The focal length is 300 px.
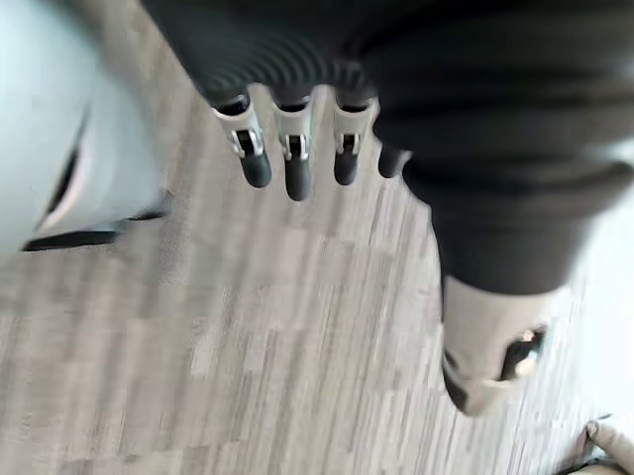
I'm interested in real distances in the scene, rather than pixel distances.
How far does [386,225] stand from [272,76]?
2.635 feet

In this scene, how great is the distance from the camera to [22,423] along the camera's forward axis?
0.48 meters

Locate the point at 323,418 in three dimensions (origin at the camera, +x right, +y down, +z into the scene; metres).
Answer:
(-0.002, 0.465, 0.809)

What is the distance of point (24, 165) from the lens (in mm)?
149

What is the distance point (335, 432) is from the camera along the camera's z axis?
0.83 meters

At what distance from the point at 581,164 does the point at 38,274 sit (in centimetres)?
65.2

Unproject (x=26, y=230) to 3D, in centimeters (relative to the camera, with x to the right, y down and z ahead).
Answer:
(-17.5, -0.9, 17.5)

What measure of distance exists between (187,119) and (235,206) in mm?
179

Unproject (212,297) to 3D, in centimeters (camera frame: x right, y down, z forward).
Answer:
(-22.9, 10.6, 61.5)

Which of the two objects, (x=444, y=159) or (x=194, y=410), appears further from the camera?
(x=194, y=410)

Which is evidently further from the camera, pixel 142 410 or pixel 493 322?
pixel 142 410

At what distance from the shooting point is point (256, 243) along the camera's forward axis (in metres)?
0.65

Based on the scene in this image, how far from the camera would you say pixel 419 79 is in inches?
2.31

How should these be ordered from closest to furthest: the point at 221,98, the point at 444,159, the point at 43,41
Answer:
the point at 444,159
the point at 221,98
the point at 43,41

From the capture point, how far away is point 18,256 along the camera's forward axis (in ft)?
1.50

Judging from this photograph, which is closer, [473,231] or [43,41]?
[473,231]

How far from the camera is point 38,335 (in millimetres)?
479

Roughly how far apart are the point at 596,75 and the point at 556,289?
0.04m

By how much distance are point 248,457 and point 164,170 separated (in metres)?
0.66

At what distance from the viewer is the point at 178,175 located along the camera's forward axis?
55.9cm

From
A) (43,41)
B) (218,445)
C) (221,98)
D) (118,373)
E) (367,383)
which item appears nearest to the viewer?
(221,98)

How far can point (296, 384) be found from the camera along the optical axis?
0.75 m
